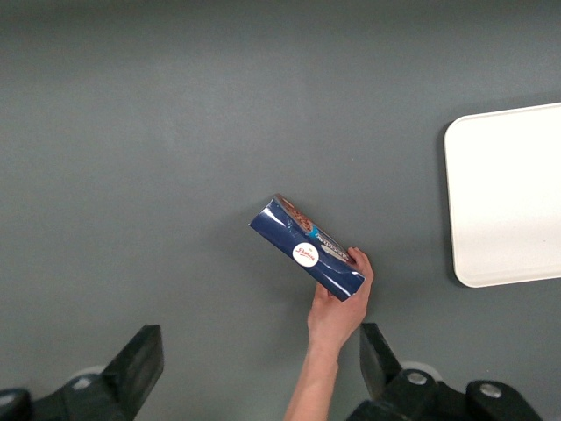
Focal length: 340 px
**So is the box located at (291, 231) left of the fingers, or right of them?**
Right

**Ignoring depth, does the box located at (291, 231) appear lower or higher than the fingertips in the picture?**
Higher

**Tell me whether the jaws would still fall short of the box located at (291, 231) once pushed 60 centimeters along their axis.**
No

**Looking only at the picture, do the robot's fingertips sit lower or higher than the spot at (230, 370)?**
Higher

